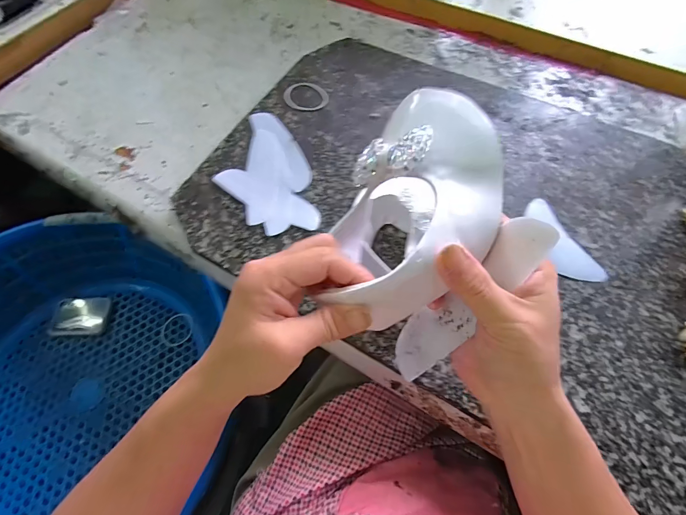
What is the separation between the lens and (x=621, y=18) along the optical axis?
1.688ft

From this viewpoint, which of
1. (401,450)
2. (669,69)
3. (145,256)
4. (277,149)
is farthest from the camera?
(145,256)

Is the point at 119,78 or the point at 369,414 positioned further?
the point at 119,78

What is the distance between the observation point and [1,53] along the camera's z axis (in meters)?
0.525

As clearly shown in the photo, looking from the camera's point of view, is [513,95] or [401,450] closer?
[401,450]

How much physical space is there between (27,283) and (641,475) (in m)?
0.856

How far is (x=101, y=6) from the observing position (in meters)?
0.586

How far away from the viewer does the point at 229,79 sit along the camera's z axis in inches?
20.27

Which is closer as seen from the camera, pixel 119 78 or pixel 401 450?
pixel 401 450

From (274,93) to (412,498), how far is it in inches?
19.43

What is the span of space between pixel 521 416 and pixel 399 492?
0.675 feet

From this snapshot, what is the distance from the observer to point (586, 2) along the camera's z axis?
0.530 m

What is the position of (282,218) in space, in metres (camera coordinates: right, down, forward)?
(-0.066, -0.042, 0.386)

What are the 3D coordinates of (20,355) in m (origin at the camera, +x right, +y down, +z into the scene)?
(-0.544, 0.165, 0.596)

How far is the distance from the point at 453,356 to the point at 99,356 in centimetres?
61.8

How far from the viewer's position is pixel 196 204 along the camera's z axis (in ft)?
1.317

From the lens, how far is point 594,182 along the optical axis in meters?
0.390

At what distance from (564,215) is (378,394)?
27.9cm

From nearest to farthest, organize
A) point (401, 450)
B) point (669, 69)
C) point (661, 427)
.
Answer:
point (661, 427), point (401, 450), point (669, 69)

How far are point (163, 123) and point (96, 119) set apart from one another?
3.77 inches

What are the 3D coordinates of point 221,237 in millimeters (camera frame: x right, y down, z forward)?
(-131, -22, 384)

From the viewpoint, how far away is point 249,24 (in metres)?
0.564

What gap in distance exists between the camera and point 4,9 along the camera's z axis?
52.3cm
